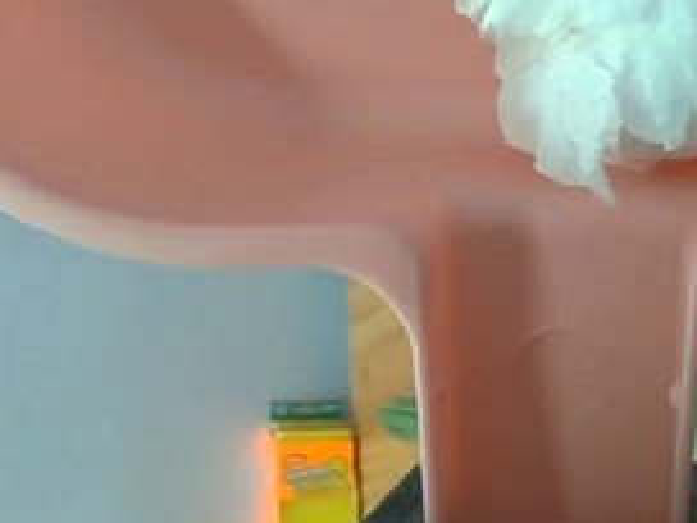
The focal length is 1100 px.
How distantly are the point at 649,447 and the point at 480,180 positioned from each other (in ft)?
0.099

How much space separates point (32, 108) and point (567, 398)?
57 millimetres

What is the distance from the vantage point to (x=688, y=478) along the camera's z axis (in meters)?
0.101

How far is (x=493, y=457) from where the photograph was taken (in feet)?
0.342

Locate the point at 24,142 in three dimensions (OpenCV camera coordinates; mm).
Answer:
(-28, -11, 108)

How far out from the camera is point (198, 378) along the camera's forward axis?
1071 millimetres

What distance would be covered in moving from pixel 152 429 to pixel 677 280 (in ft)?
3.209

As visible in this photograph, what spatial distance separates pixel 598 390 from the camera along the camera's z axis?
0.102 metres

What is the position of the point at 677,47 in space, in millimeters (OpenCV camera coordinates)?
(30, -20, 99)

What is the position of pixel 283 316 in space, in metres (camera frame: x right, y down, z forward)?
(-0.059, 0.056, 1.120)

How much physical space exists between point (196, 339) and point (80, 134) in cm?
97.8

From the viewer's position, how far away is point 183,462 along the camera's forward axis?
1.045 metres

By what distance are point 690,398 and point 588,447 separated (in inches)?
0.43

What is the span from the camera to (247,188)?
0.354 ft

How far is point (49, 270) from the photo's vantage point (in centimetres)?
104.6

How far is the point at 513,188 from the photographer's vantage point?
103 mm

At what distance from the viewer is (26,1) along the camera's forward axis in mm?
118
